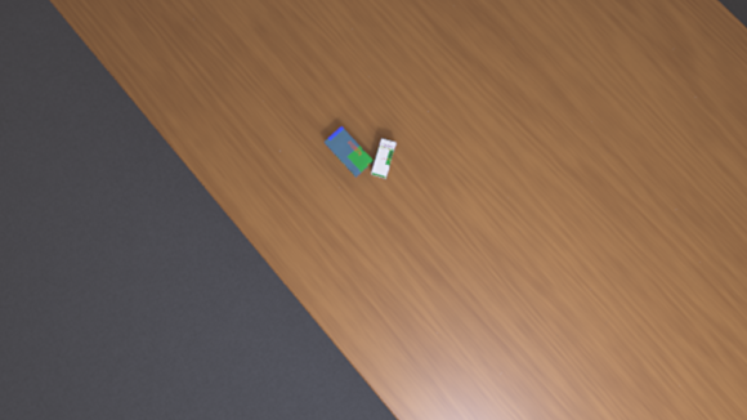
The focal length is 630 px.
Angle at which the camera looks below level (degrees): 83 degrees
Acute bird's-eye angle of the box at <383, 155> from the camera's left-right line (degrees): 74 degrees
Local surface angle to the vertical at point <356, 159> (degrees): 90 degrees
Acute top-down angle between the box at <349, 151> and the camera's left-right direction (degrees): 48 degrees
